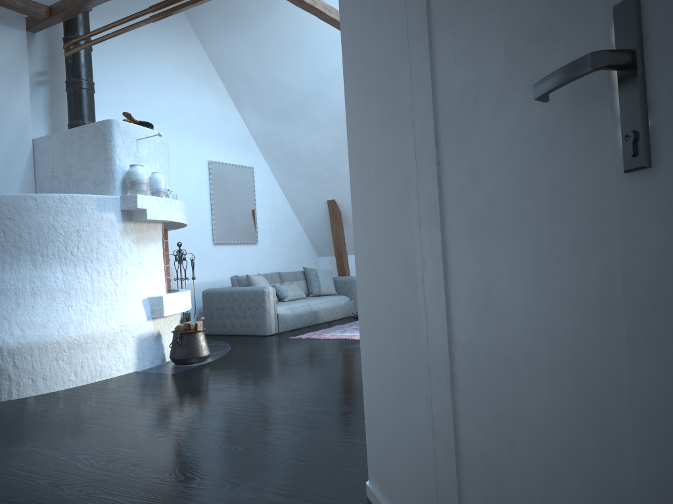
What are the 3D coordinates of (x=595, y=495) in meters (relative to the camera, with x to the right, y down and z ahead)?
(0.38, 0.36, 0.86)

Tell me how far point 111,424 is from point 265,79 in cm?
601

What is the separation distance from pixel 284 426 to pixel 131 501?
1.04 meters

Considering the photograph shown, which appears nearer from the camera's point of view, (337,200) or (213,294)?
(213,294)

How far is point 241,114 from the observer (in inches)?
352

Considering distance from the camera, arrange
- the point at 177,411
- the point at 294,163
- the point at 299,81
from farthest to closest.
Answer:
the point at 294,163 → the point at 299,81 → the point at 177,411

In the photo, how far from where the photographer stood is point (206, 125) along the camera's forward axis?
8.32 meters

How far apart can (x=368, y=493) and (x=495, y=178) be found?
59.0 inches

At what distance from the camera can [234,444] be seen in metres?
2.92

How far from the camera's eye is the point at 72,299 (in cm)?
483

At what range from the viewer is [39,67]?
622cm

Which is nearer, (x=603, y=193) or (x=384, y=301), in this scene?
(x=603, y=193)

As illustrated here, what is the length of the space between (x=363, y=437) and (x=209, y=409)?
1.21m

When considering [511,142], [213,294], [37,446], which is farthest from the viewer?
[213,294]

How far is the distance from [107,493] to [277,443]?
32.3 inches

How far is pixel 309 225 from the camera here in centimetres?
1009

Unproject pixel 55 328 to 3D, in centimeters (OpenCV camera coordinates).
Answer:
(-222, 61, 461)

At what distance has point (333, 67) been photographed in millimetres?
7797

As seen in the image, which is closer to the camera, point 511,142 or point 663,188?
point 663,188

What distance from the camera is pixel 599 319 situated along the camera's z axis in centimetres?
83

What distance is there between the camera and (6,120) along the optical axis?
569cm

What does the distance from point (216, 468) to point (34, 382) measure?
2565mm

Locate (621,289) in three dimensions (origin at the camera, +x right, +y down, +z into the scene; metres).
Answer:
(0.38, 0.05, 0.77)
